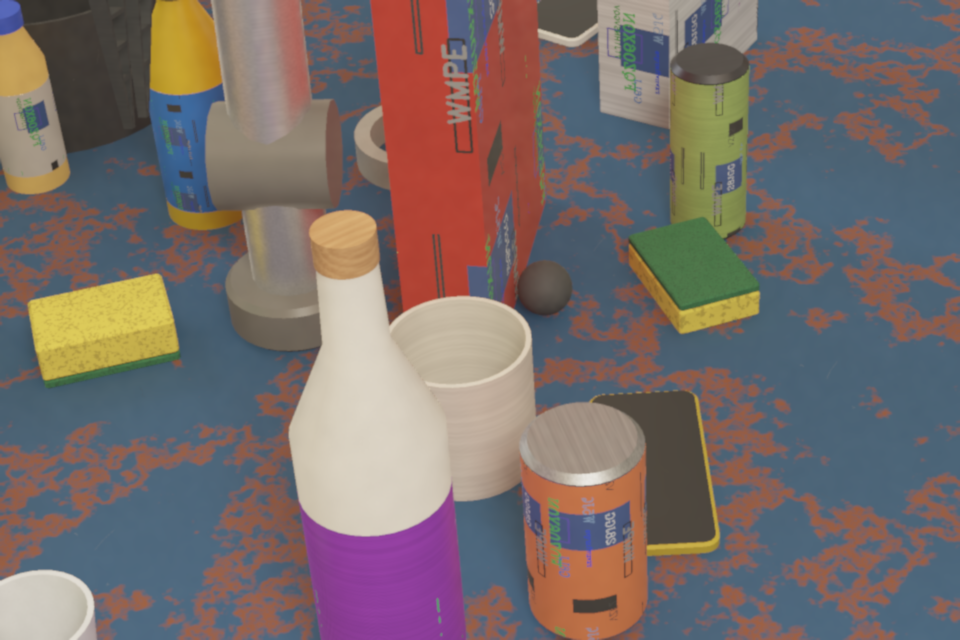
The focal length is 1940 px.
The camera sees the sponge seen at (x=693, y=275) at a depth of 1.3 metres.
